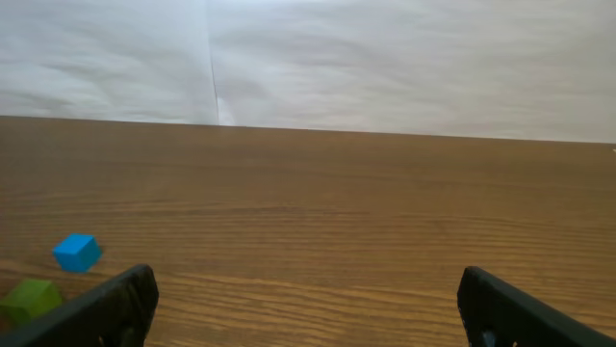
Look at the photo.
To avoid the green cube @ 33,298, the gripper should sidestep right.
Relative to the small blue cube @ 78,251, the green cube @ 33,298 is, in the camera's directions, 2 millimetres to the left, 28 millimetres down and 48 millimetres back.
